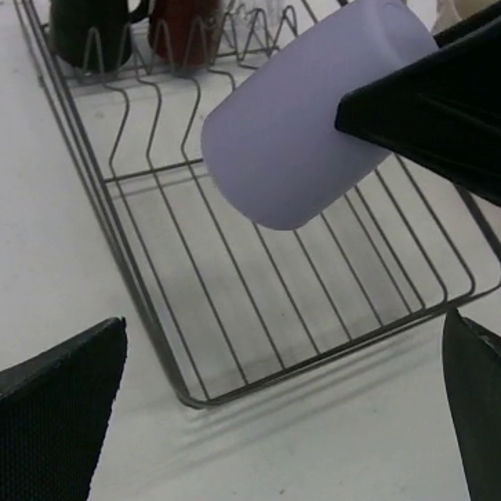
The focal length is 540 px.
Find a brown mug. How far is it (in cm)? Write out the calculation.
Pixel: (185, 11)
Endpoints: (153, 3), (222, 6)
Size in pixels = sqrt((222 - 153)^2 + (6 - 3)^2) = 69 px
True size ≈ 5.8 cm
Depth = focal length * true size / size in pixels = 540 * 5.8 / 69 = 45.4 cm
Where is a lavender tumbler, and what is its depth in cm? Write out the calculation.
Pixel: (280, 163)
Endpoints: (223, 195), (426, 27)
Size in pixels = sqrt((426 - 223)^2 + (195 - 27)^2) = 264 px
True size ≈ 11.8 cm
Depth = focal length * true size / size in pixels = 540 * 11.8 / 264 = 24.1 cm
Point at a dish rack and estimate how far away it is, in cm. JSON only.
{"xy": [246, 305], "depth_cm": 43.2}
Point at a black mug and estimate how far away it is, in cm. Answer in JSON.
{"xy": [90, 18], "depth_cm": 41.9}
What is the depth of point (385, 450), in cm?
41.5
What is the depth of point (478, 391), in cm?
11.6
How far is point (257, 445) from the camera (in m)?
0.389
